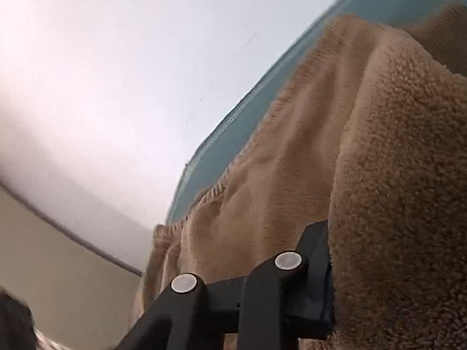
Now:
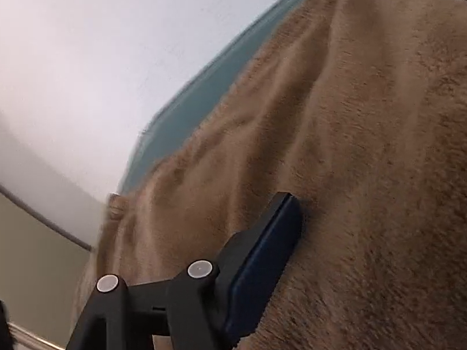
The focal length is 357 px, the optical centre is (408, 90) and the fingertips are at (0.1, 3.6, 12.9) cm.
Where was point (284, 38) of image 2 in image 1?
[302, 79]
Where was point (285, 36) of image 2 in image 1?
[302, 77]
